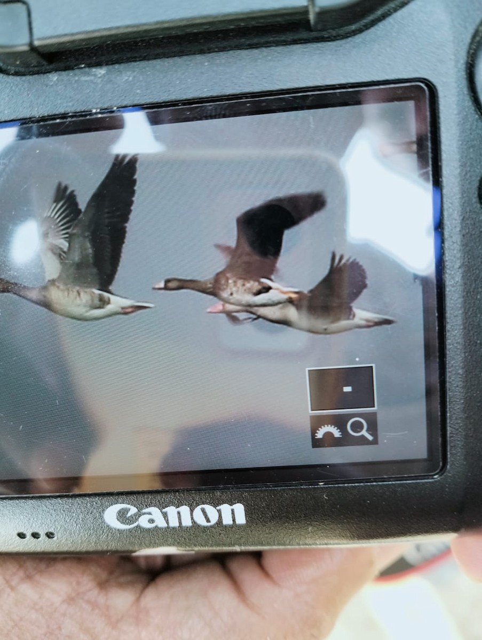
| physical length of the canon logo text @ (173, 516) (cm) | 1.7 |
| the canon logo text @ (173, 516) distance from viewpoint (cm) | 10.3 |
